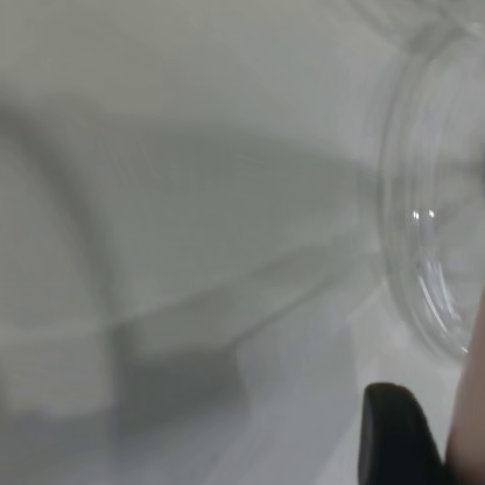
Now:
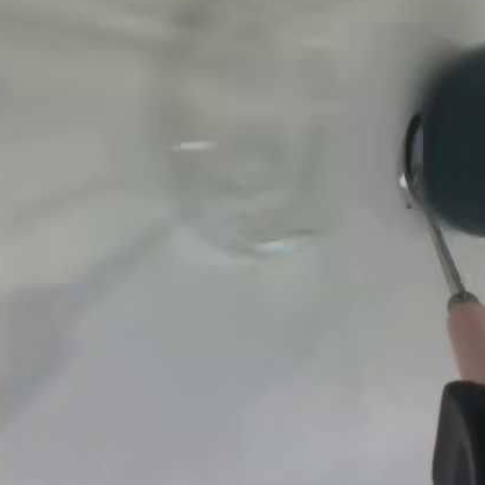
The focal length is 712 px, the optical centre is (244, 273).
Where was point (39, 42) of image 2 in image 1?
[278, 30]
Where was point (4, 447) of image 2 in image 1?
out of view
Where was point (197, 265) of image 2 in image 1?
[405, 340]
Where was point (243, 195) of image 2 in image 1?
[460, 256]
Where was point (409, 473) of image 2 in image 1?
out of view
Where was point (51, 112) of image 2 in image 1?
[280, 122]
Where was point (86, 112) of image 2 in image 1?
[316, 128]
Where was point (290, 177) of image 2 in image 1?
out of view
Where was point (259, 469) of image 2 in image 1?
out of view
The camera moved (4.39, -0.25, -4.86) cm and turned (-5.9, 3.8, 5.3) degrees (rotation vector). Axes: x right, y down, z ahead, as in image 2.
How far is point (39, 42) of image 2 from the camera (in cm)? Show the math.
Match in image 1: (278, 30)
Lens distortion: small
Without the rotation = (278, 30) rotated by (5.9, -3.8, -5.3) degrees = (204, -55)
Shift in x = 204 − 39 = 165 px
Pixels from centre = 204 − 244 = -40 px
Depth = (focal length × move right − pixels from centre × move ahead) / shift = (712 × 4.39 − (-40) × (-4.86)) / 165 = (3125.68 − 194.4) / 165 = 2931.28 / 165 = 17.8 cm
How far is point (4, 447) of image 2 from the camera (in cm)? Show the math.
Match in image 1: out of view, so can't triangulate
Depth by eye ≈ 18.5 cm
